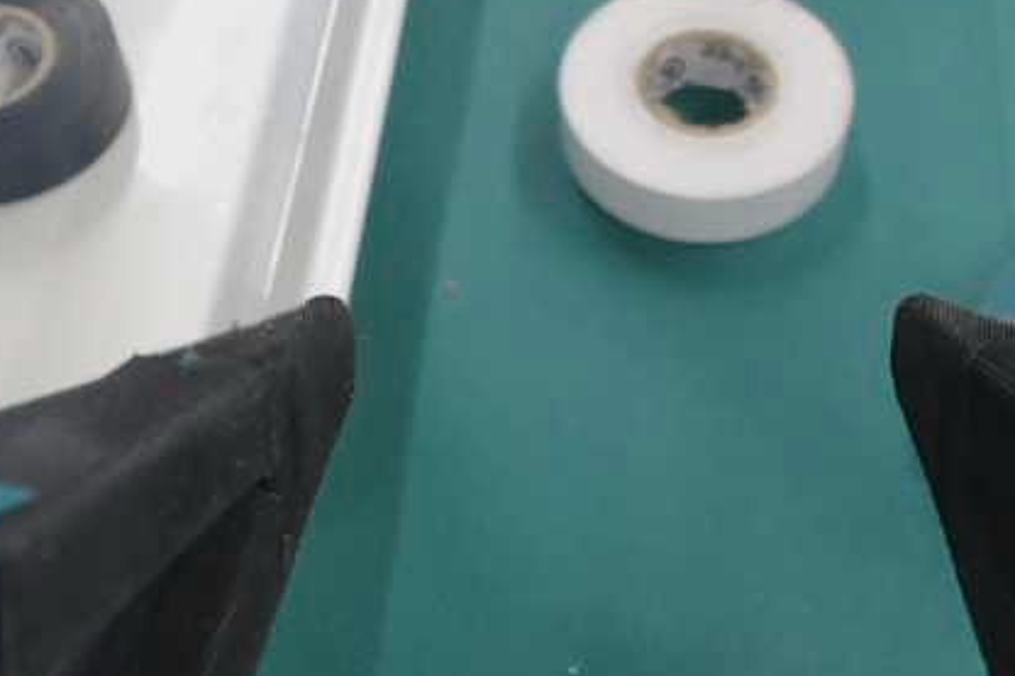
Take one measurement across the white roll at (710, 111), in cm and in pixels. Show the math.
Real size ≈ 7.4 cm
Opposite edges: (562, 111), (852, 111)
Size in the image = 852 - 562 = 290 px
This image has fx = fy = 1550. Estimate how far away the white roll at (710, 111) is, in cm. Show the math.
Depth = focal length · real size / size in the image = 1550 · 7.4 / 290 = 39.6 cm
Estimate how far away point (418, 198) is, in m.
0.402
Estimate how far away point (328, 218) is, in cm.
34.5
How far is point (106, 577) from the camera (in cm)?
10.6
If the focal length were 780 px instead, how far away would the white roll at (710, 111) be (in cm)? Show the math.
Depth = focal length · real size / size in the image = 780 · 7.4 / 290 = 19.9 cm
